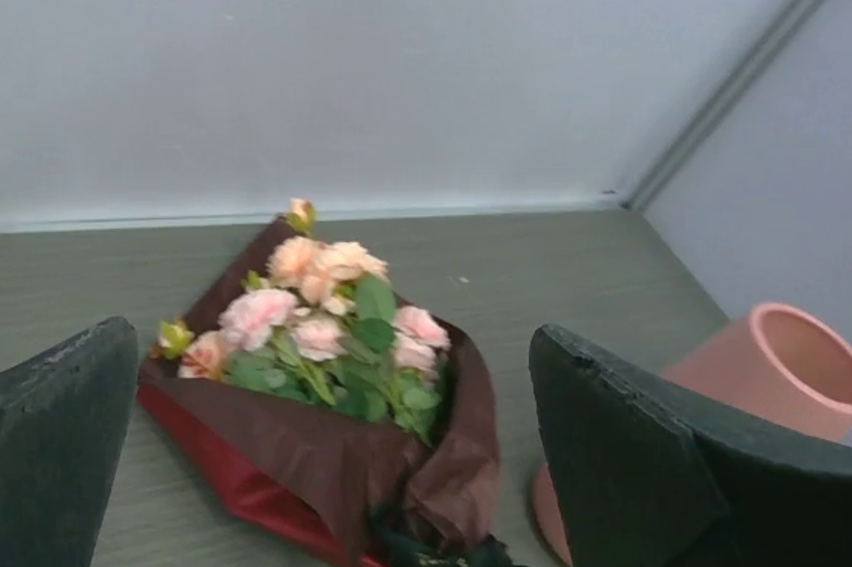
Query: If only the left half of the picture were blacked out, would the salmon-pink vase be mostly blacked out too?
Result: No
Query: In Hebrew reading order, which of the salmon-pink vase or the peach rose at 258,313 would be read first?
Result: The salmon-pink vase
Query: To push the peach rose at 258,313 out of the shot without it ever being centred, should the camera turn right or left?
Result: Right
